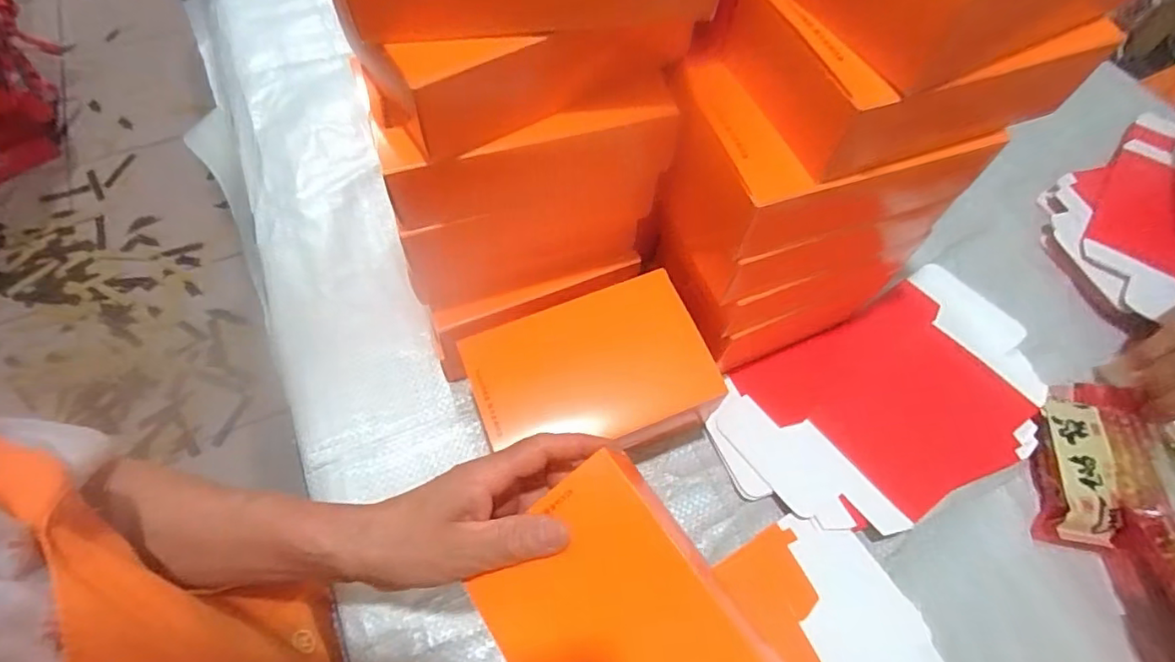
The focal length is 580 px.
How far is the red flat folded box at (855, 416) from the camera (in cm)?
44.1
